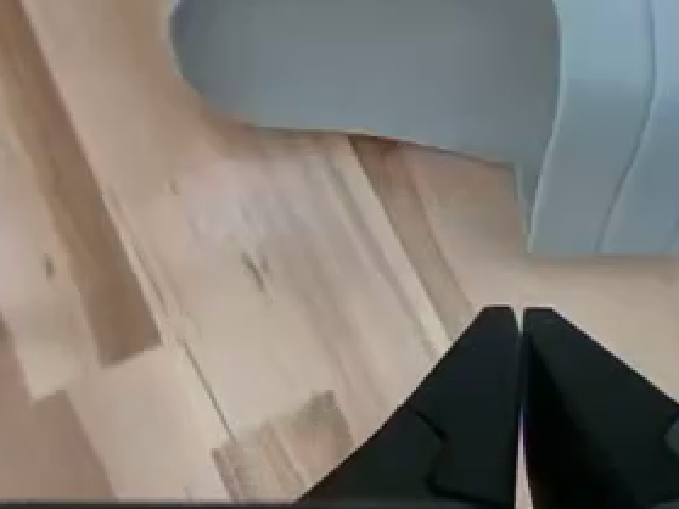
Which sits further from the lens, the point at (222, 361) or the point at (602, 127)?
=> point at (222, 361)
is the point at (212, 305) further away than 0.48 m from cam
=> no
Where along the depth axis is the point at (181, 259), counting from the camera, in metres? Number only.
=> 0.292
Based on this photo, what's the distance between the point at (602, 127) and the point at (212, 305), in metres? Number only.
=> 0.149
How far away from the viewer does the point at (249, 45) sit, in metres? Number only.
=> 0.261
